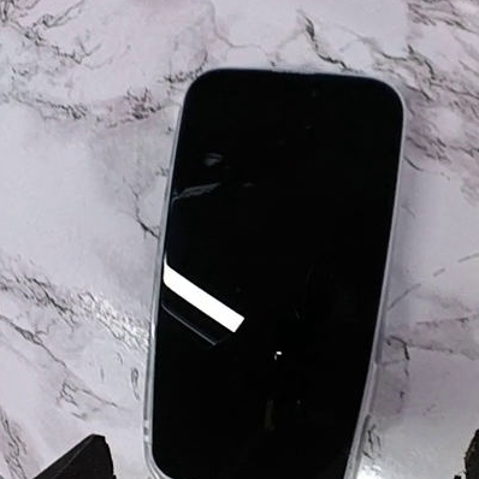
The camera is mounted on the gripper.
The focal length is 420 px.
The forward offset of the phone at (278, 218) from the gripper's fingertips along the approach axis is 5 cm.
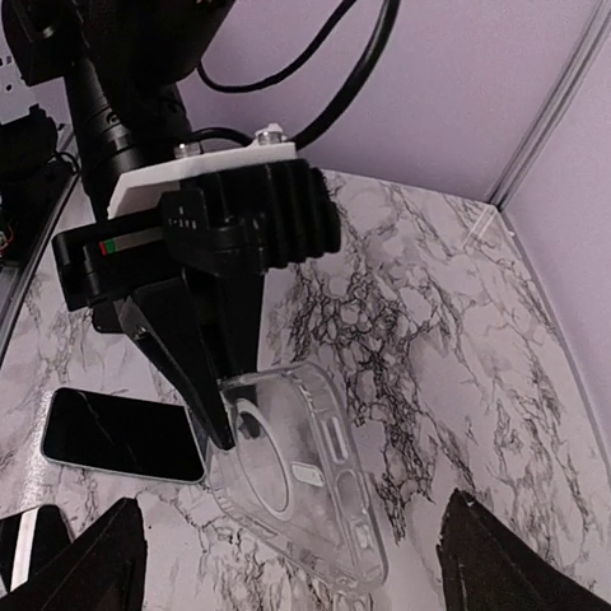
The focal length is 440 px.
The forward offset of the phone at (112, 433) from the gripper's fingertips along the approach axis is 20 cm.
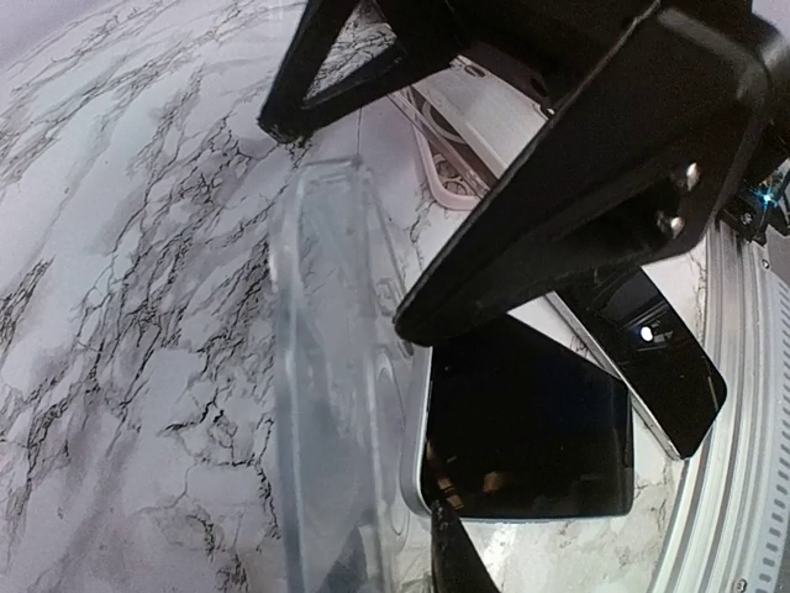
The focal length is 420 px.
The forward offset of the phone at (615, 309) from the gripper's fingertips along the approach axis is 14 cm.
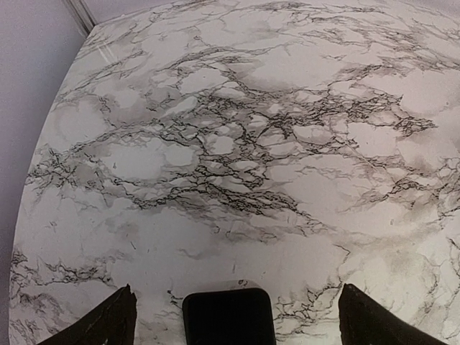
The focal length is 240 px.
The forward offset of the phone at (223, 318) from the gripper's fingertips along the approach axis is 5 cm.
